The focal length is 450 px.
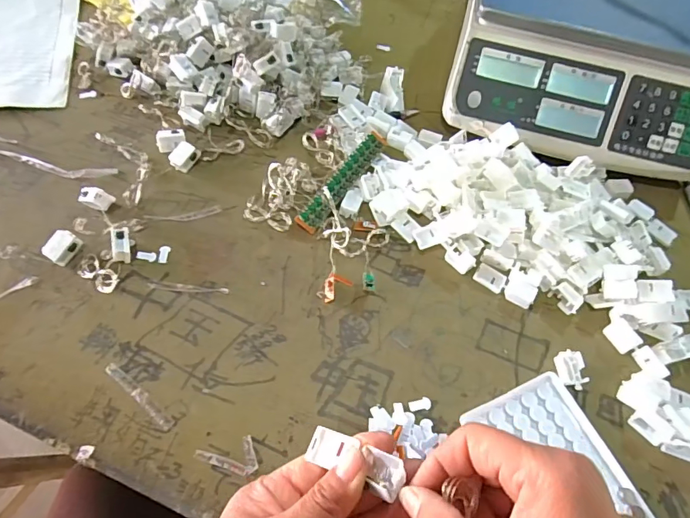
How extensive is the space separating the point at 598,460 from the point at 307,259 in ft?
0.927

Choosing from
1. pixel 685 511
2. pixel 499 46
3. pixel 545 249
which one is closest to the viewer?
pixel 685 511

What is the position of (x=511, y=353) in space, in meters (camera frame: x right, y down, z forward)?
(0.142, 0.080, 0.386)

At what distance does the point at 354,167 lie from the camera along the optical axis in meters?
0.450

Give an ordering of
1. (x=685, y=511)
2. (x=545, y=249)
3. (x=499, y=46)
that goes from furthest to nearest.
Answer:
(x=499, y=46), (x=545, y=249), (x=685, y=511)

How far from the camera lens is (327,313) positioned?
393mm

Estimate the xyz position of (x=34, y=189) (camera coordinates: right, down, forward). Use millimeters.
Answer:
(-297, -67, 436)

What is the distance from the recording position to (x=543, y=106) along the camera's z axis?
0.477 m

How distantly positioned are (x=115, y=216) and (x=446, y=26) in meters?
0.485

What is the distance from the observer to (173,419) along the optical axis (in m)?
0.338

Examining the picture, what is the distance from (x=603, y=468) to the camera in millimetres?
342

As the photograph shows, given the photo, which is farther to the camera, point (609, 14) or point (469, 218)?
point (609, 14)

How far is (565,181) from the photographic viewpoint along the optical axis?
46.0cm

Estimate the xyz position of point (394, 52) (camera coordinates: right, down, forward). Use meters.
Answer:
(0.064, -0.267, 0.589)

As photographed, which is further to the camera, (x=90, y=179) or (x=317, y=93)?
(x=317, y=93)

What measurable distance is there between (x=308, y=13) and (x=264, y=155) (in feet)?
0.688

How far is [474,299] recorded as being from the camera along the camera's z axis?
409mm

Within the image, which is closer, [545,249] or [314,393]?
[314,393]

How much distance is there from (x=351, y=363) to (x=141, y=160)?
29.2 centimetres

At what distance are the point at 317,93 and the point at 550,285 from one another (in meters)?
0.318

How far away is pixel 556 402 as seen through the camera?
1.189ft

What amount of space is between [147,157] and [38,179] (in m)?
0.103

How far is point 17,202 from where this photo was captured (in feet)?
1.397
